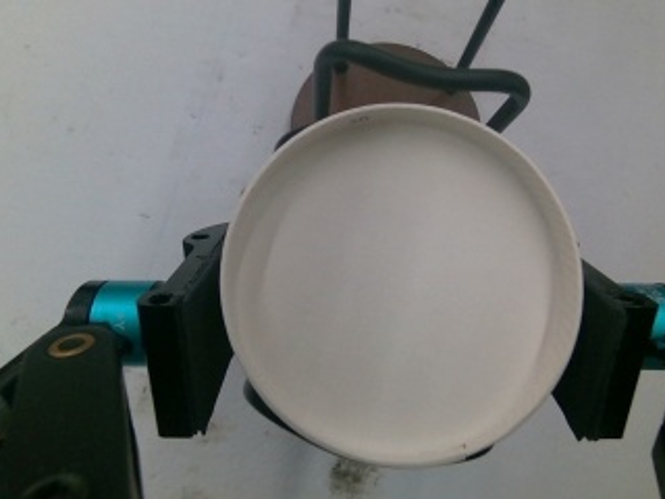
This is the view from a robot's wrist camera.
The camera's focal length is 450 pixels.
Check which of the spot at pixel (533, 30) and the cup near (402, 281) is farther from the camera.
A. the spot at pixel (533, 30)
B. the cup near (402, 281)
A

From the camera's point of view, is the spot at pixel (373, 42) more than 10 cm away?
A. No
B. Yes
B

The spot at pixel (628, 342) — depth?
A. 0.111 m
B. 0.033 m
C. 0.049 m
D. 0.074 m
D

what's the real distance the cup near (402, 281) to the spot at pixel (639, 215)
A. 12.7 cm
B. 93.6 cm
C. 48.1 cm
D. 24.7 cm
D

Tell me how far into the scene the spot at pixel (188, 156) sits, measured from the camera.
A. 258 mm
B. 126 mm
A

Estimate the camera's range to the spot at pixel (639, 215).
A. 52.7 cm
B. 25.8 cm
B

